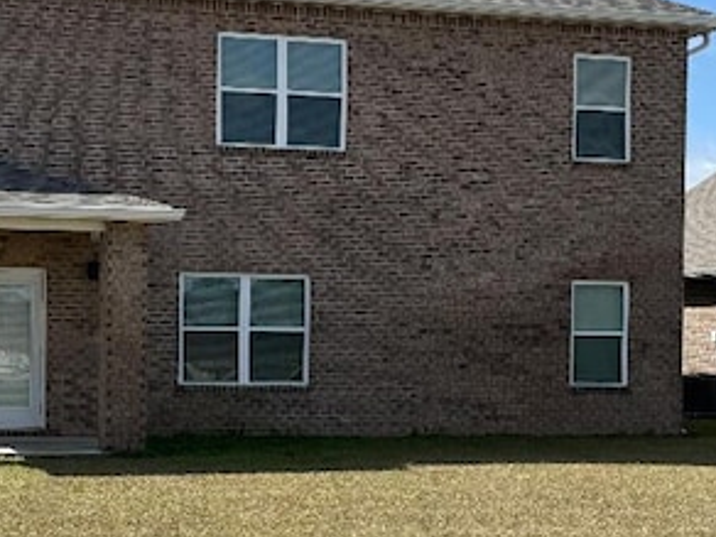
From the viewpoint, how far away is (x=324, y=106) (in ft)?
63.6

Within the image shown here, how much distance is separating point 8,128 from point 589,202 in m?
7.63

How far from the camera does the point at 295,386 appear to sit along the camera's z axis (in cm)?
1915

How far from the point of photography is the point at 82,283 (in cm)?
1860

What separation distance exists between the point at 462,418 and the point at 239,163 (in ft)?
14.5

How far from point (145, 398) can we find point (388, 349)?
3.47 metres

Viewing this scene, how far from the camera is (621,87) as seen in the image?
20588mm

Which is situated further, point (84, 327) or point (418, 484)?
point (84, 327)

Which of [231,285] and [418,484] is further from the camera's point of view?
[231,285]

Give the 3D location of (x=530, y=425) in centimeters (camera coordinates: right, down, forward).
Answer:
(229, 208, 2012)

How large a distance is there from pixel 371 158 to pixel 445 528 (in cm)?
851

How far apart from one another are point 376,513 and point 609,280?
8.85 metres

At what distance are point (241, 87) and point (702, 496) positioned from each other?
8132 millimetres

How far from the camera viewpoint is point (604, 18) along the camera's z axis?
20.2 m

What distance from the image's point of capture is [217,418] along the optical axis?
18.8 m

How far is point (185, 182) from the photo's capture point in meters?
18.8

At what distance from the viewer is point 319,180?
19279mm

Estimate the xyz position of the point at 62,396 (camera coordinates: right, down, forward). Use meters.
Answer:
(-3.61, 1.56, 18.46)

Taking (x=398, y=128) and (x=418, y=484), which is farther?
(x=398, y=128)

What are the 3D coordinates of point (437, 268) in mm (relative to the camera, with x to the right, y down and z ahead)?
(1029, 2, 19728)

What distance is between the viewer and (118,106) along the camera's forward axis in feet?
61.0
